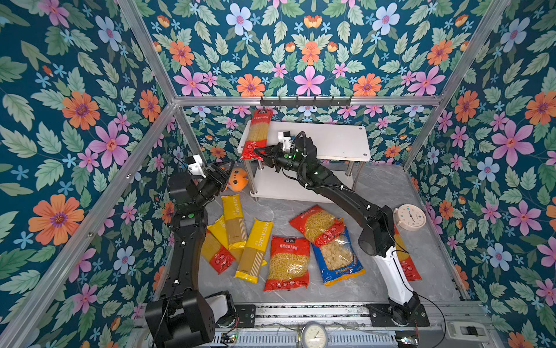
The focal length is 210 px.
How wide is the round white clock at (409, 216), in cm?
14.0
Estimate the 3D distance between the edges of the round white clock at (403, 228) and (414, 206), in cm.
13.6
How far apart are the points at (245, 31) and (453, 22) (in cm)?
72.9
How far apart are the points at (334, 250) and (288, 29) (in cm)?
84.6
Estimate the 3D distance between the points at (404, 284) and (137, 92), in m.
1.11
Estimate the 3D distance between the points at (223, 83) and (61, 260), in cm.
77.0
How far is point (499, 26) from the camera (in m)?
0.70
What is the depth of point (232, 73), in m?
0.87
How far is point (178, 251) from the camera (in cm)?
48.2
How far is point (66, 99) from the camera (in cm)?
53.0
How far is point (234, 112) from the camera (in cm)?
101.1
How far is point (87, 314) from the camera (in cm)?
58.7
